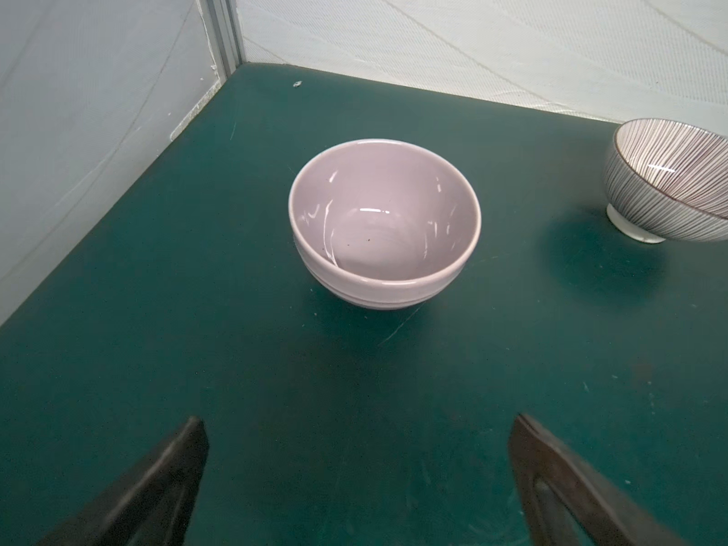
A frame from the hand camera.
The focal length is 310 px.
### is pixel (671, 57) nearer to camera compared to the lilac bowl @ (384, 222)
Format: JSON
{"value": false}

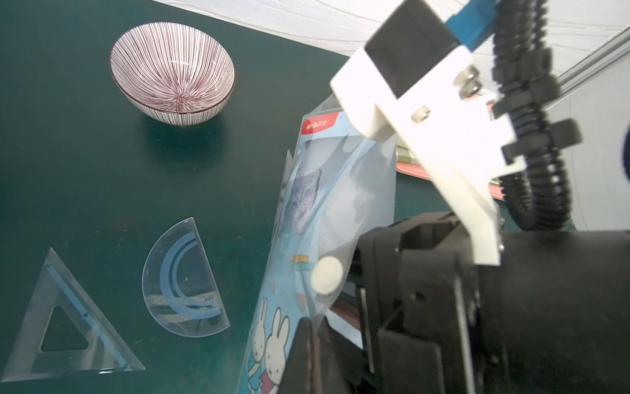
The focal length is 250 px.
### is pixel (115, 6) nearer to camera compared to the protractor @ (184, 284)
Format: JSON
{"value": false}

